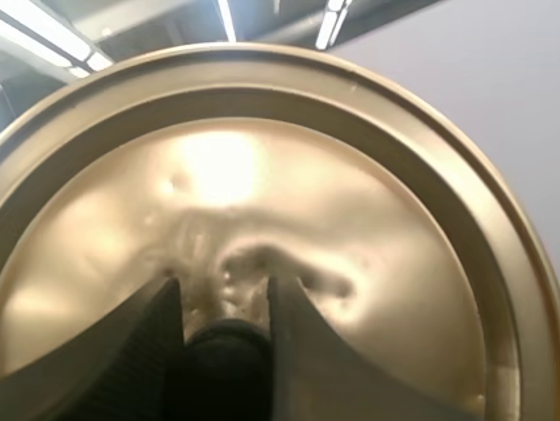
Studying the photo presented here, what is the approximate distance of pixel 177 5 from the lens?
8.111 feet

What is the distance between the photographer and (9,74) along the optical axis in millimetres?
2303

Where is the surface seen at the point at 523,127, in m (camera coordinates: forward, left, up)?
(0.470, -0.227, 0.077)

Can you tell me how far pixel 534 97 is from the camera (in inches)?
18.38

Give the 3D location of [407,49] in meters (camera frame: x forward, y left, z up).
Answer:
(0.471, -0.120, 0.152)

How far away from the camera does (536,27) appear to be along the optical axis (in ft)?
1.513

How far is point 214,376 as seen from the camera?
117 mm

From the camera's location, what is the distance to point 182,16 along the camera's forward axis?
2.518 meters

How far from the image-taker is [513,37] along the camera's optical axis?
1.521 feet

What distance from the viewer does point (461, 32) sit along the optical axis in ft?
1.531

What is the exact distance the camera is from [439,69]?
471 mm
